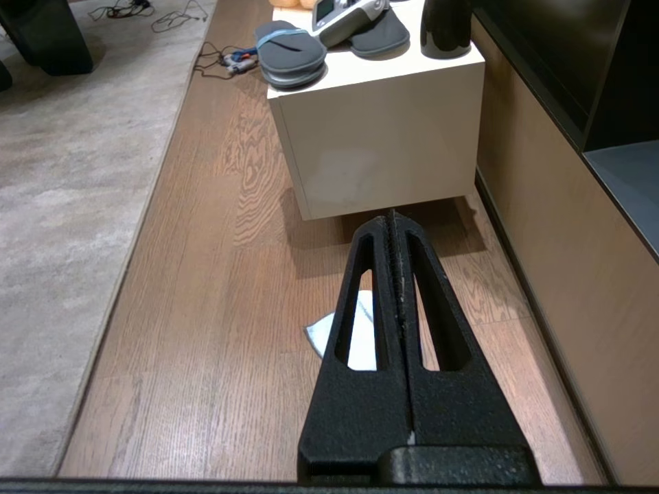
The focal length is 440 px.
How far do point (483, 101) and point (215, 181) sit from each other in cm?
76.2

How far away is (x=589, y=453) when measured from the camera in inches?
26.03

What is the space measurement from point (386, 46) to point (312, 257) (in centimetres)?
47.6

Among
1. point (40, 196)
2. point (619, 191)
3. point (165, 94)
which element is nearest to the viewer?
point (619, 191)

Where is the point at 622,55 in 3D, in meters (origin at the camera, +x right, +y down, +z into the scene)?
(0.347, -0.226, 0.498)

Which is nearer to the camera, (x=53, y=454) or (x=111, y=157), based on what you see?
(x=53, y=454)

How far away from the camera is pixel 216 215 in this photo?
3.903 ft

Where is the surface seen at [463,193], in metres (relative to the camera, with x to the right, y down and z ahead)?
(0.287, -0.118, 0.943)

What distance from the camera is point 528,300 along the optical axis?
85.0 cm

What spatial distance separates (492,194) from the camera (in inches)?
38.47

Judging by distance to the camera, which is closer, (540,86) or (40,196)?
(540,86)

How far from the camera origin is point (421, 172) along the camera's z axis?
894 mm

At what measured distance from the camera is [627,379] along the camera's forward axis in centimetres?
54.1

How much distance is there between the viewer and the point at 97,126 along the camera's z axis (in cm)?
161.5

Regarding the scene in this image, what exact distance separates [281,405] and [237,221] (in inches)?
20.68

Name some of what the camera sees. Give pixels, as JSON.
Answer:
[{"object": "cloth", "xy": [363, 335]}]

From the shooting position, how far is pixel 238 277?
1.03 meters

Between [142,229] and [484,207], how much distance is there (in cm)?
88.7
